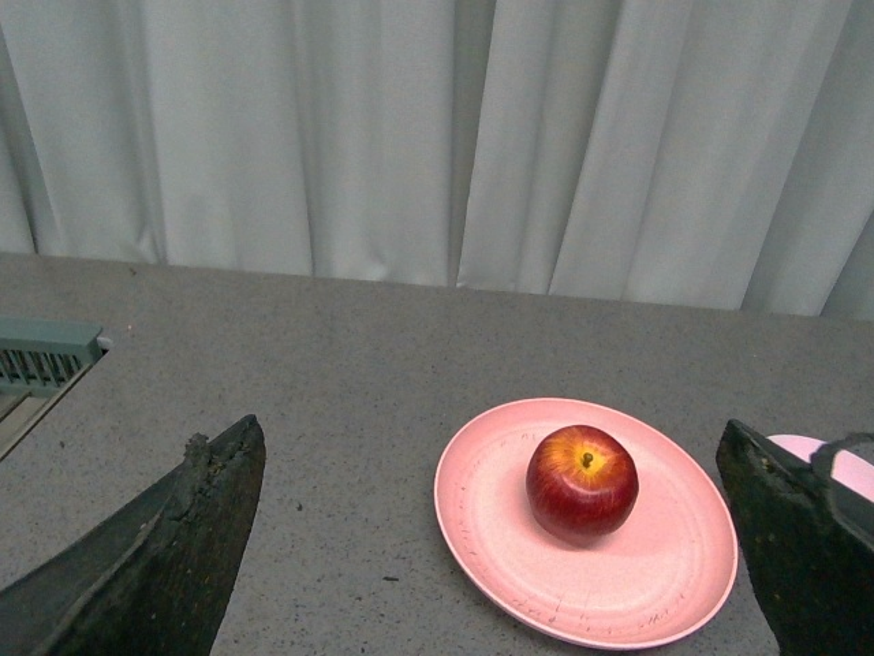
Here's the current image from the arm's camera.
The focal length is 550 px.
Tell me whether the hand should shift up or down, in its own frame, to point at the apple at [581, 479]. Down.
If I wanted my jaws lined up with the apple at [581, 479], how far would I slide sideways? 3.6 inches right.
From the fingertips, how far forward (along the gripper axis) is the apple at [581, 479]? Roughly 7.8 inches.
